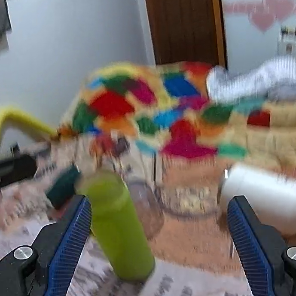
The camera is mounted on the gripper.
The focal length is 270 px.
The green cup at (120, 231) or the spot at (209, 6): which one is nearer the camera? The green cup at (120, 231)
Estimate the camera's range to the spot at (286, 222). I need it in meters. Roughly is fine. About 0.33 meters
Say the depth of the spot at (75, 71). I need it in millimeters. About 1979 millimeters
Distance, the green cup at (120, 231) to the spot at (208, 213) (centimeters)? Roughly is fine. About 20 centimeters
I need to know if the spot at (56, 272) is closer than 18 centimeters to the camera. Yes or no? Yes
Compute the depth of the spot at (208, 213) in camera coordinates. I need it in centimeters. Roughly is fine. About 45 centimeters
